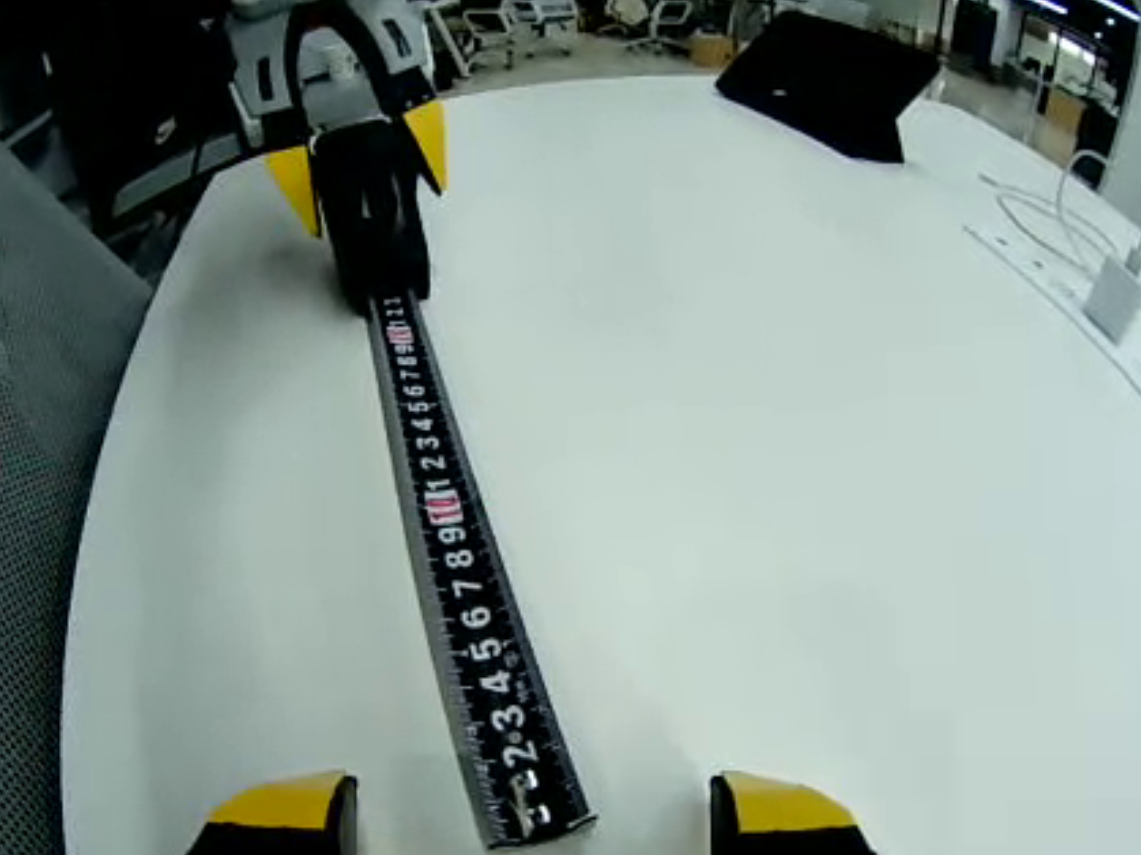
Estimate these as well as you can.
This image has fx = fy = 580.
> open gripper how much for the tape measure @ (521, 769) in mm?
About 26mm.
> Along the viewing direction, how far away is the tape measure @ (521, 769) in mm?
About 127mm.
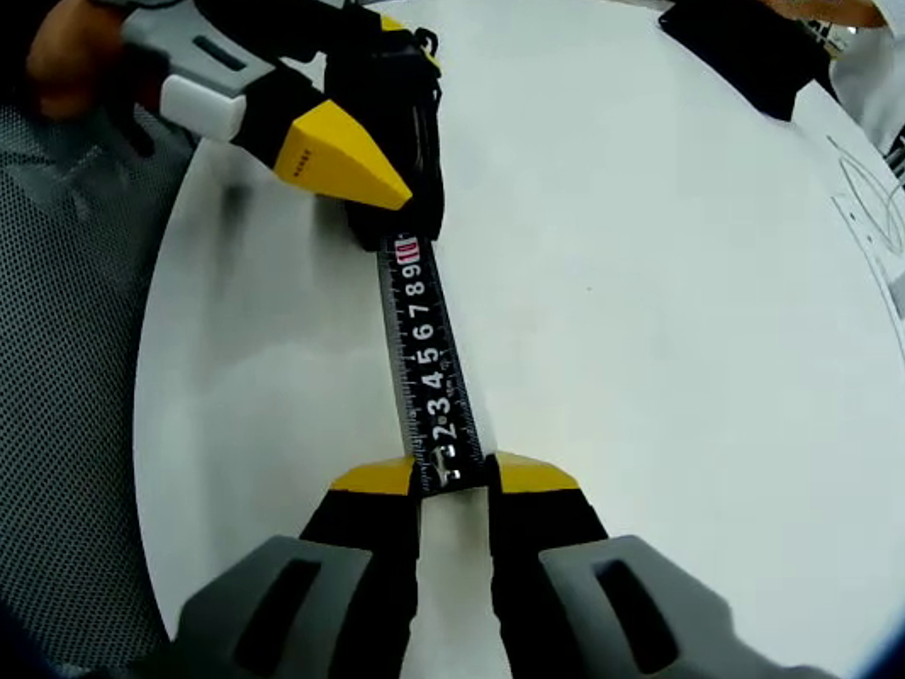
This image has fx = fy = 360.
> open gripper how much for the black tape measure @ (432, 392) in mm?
About 25mm.
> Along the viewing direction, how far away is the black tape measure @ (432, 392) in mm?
About 126mm.
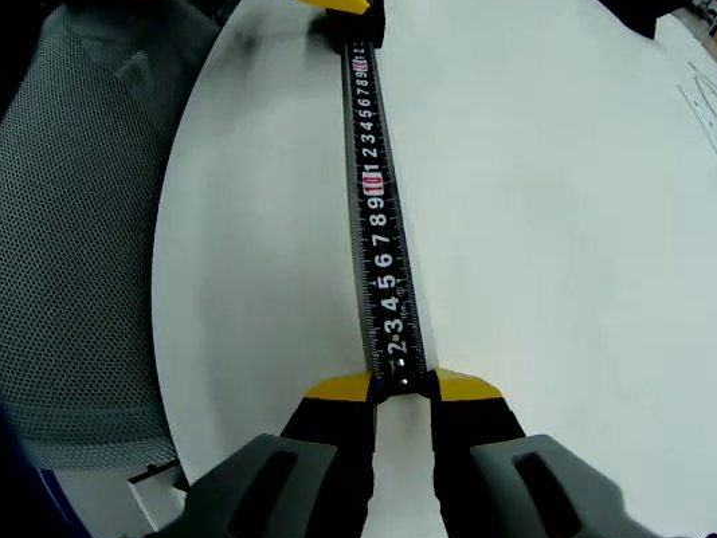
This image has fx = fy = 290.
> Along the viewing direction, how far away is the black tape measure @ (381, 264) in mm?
About 129mm.
